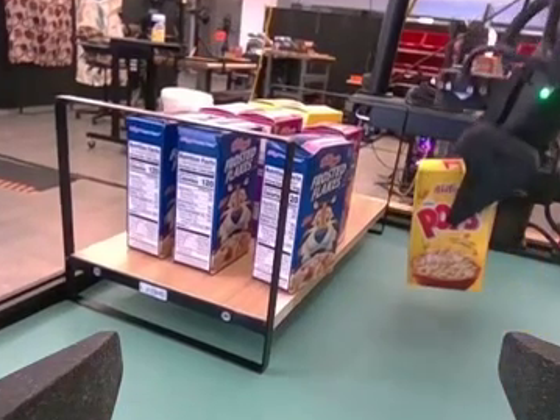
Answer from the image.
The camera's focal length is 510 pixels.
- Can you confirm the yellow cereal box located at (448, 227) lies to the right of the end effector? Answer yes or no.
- Yes
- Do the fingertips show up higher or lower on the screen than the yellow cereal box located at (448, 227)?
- Lower
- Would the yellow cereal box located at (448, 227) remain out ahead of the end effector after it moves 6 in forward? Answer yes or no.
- Yes
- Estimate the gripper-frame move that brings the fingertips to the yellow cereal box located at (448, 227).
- 6.0 in to the right, 2.7 in down and 13.7 in forward
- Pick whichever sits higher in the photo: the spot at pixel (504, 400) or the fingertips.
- The fingertips
